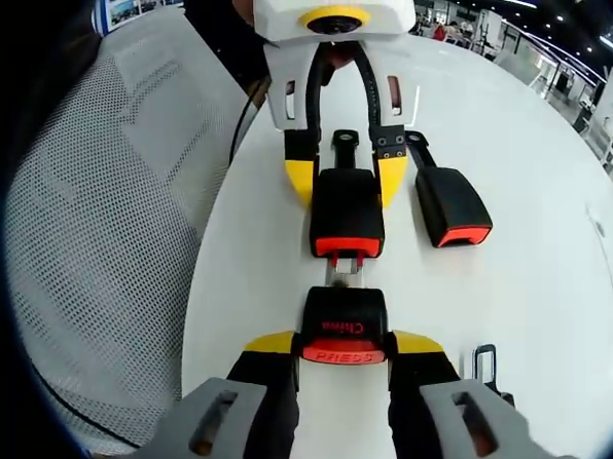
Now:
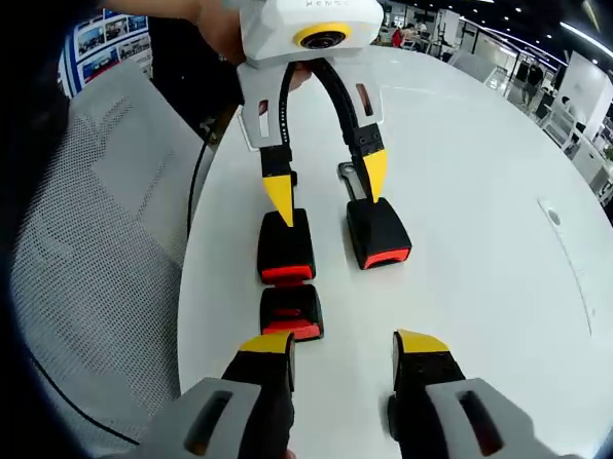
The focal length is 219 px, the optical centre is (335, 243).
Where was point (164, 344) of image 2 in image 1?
[171, 319]
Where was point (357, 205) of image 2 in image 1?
[432, 173]
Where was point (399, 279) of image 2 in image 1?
[471, 265]
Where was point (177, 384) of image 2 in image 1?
[182, 370]
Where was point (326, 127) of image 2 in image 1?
hidden
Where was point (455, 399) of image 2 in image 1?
on the gripper
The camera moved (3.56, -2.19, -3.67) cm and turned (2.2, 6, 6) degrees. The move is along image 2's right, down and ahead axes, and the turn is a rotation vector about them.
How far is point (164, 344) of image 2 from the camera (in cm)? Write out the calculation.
Same point in image 1: (171, 319)
Lens distortion: too large to triangulate
Estimated depth ~ 15.5 cm
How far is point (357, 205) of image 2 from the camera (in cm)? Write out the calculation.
Same point in image 1: (432, 173)
Lens distortion: too large to triangulate
Estimated depth ~ 21.4 cm
